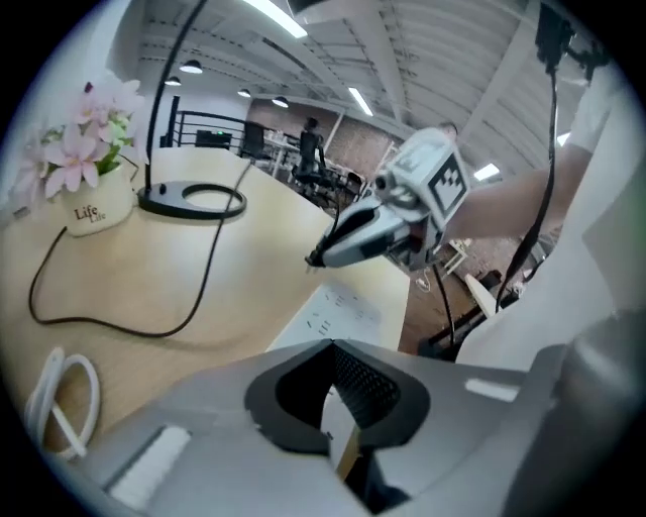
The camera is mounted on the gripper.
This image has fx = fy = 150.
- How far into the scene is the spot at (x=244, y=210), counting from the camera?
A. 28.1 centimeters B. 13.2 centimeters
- A.
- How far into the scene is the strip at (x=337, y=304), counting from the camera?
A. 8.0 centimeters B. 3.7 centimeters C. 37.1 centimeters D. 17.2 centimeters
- D.
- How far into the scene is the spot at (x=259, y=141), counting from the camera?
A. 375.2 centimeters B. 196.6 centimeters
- B.
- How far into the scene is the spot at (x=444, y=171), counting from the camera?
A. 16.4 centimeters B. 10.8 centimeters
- B.
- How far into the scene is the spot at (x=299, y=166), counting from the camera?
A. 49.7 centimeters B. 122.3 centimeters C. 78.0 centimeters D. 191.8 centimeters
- D.
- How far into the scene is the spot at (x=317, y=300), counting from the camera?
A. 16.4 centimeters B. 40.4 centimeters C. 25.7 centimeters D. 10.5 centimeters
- A.
